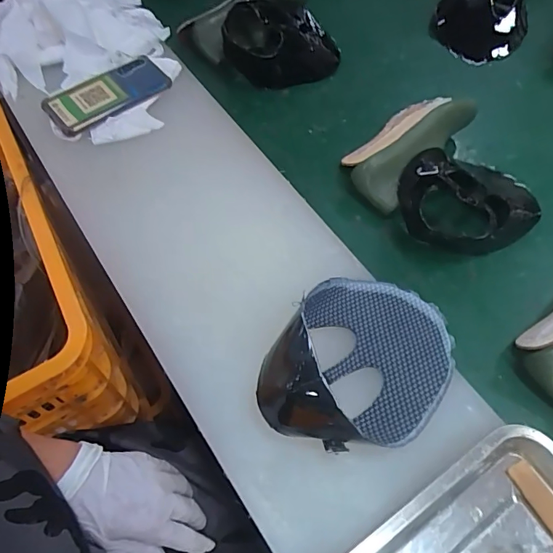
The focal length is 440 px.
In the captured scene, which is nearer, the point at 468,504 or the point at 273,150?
the point at 468,504

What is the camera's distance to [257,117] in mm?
696

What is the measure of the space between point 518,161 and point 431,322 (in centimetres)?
34.4

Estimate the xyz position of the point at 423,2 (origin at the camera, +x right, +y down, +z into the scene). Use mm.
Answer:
(328, -611, 987)

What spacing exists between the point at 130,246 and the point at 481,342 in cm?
42.8

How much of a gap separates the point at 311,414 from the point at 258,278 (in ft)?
0.586

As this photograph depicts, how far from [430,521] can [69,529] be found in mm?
288

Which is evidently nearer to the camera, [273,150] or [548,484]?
[548,484]

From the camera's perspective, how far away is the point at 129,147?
57.7 cm

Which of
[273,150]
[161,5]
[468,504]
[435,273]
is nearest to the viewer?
[468,504]

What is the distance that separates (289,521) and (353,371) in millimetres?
150

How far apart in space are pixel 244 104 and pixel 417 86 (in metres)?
0.307

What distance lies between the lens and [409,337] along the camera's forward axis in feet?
1.541

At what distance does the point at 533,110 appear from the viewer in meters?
0.710

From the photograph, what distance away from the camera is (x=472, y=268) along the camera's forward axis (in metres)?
0.578

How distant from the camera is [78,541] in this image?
316mm

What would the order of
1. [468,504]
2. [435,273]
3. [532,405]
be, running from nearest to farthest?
[468,504] < [532,405] < [435,273]

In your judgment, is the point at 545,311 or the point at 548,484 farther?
the point at 545,311

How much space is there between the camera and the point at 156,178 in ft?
1.830

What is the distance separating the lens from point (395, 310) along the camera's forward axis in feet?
1.577

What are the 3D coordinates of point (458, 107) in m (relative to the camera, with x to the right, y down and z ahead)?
(0.251, -0.233, 0.611)

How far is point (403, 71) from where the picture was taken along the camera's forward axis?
773 millimetres

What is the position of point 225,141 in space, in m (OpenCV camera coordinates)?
(-0.070, -0.183, 0.603)
